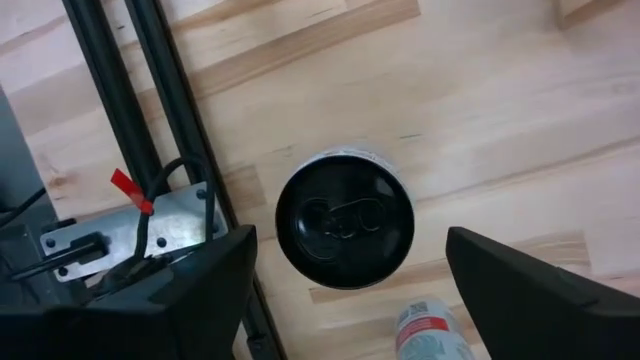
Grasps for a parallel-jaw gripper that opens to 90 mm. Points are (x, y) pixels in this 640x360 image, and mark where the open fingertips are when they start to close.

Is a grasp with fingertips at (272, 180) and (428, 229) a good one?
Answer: Yes

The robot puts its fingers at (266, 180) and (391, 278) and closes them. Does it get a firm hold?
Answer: Yes

